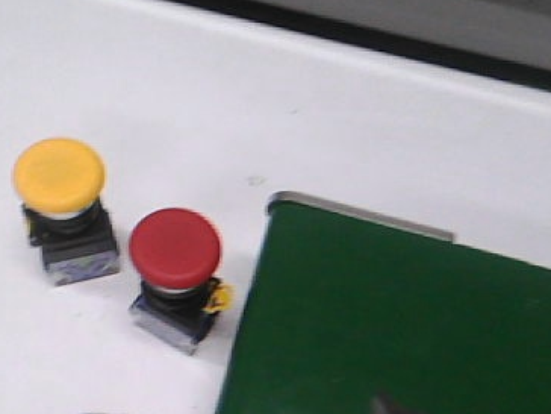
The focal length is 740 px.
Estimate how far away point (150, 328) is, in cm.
35.7
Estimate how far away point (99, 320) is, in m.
0.366
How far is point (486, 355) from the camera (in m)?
0.298
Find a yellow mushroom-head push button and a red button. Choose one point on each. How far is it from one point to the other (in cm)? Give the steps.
Yellow mushroom-head push button: pixel (58, 173), depth ≈ 31.5 cm
Red button: pixel (176, 246), depth ≈ 30.2 cm
Offset in the image plane ≈ 6.0 cm
Depth offset = 31.5 − 30.2 = 1.3 cm
Total distance = √(offset in the image plane² + depth offset²) = √(6.0² + 1.3²) = 6.1 cm
